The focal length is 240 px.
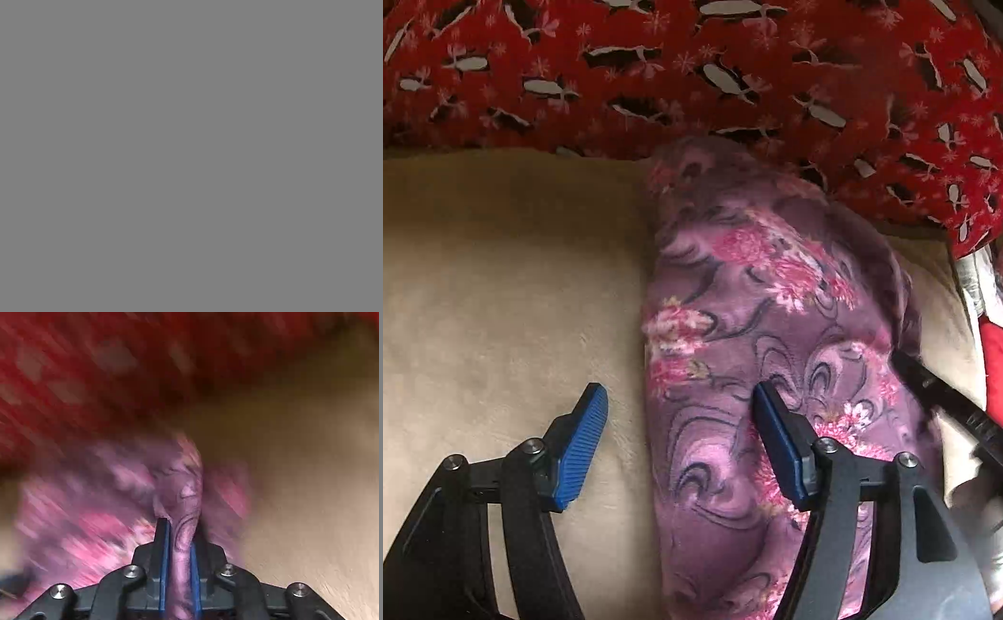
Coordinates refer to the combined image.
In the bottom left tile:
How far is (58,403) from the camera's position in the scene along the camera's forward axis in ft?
0.874

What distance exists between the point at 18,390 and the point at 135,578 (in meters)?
0.305

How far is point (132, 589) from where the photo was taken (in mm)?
73

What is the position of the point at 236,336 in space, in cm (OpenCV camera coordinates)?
(4.4, -11.6, 18.7)

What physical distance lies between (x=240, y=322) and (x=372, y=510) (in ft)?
0.574

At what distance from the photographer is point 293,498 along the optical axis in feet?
0.430

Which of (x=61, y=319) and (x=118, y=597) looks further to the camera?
(x=61, y=319)

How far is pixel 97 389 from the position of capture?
0.247 meters

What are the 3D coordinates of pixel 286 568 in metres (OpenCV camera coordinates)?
(0.053, 0.056, 0.112)

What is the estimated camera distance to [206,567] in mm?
87

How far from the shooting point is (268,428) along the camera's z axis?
0.552 ft

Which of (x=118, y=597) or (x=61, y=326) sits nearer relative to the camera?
(x=118, y=597)

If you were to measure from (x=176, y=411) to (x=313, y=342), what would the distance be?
0.159 m

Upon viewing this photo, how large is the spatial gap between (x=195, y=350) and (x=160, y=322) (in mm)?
43

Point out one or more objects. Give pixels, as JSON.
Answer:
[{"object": "garment", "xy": [183, 492]}]

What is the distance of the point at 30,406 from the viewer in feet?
0.886

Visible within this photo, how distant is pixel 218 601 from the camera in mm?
70

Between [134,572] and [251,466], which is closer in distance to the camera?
[134,572]
